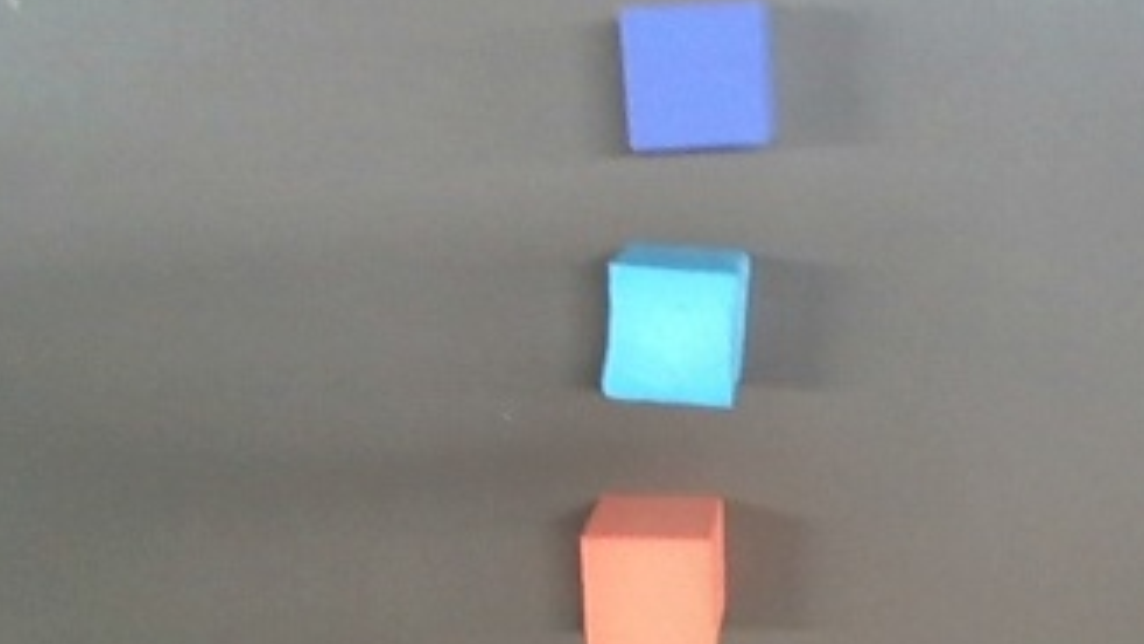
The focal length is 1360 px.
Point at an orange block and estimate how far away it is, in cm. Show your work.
Position in the image: (648, 547)
Opposite edges: (582, 575), (722, 575)
Size in pixels = 722 - 582 = 140 px
True size ≈ 6.6 cm
Depth = focal length × true size / size in pixels = 1360 × 6.6 / 140 = 64.1 cm
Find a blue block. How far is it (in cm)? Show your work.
Position in the image: (669, 295)
Opposite edges: (609, 321), (742, 330)
Size in pixels = √((742 - 609)² + (330 - 321)²) = 133 px
True size ≈ 6.1 cm
Depth = focal length × true size / size in pixels = 1360 × 6.1 / 133 = 62.4 cm
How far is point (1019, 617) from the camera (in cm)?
69.3
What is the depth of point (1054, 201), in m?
0.637
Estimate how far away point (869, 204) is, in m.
0.646
